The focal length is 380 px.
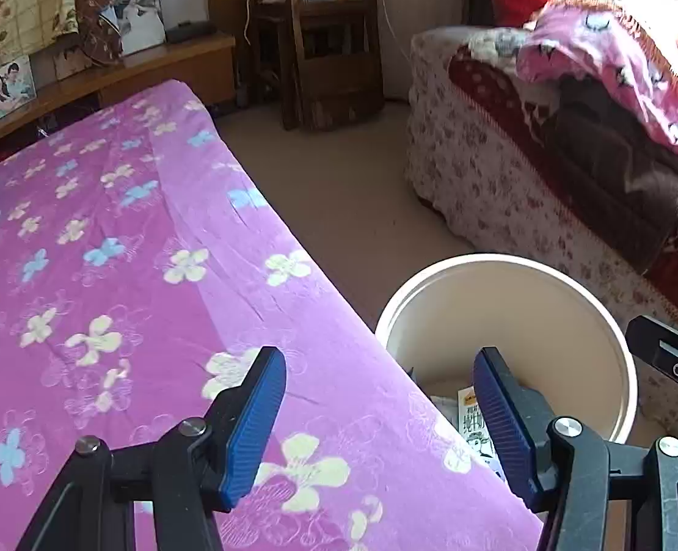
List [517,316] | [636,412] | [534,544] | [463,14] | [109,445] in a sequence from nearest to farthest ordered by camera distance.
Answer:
[534,544], [109,445], [517,316], [636,412], [463,14]

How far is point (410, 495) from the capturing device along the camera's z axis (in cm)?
16.0

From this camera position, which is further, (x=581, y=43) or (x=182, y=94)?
(x=182, y=94)

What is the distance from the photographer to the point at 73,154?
1.458 feet

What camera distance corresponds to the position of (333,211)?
40.49 inches

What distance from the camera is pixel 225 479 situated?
67mm

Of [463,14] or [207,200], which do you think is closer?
[207,200]

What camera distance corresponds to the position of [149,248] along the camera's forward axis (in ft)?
0.948

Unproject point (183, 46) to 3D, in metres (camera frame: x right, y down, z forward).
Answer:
(-0.616, -0.853, 1.144)

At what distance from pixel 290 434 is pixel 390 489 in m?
0.059

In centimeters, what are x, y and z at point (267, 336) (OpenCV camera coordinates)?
(-4.5, 3.8, 22.9)

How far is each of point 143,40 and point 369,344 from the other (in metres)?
1.595

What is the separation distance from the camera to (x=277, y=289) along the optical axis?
0.842ft

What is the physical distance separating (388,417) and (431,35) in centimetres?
81.8

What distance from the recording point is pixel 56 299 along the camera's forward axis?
0.825ft

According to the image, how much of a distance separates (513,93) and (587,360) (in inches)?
18.59

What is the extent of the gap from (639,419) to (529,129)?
0.625 meters

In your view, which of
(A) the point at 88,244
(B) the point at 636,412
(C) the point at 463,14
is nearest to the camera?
(A) the point at 88,244

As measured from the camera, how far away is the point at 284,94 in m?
1.292

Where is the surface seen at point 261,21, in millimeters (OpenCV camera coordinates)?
(-336, -1004, 1227)

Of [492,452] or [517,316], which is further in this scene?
[517,316]

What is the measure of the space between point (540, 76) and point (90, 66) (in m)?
1.589

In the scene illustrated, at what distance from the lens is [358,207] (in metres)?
1.039
